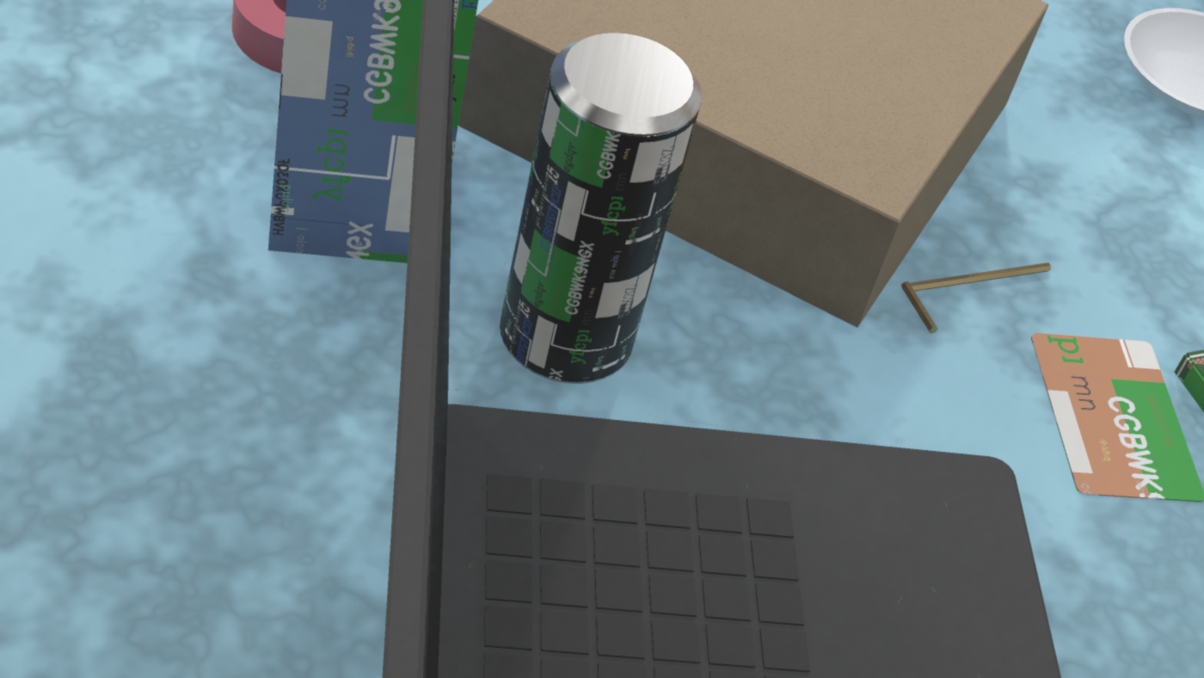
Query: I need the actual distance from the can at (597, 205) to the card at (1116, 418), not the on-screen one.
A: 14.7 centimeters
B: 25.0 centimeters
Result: B
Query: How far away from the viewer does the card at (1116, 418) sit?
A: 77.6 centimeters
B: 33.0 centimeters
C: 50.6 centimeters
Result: A
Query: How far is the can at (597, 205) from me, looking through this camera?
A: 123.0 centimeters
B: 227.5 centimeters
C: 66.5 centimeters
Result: C
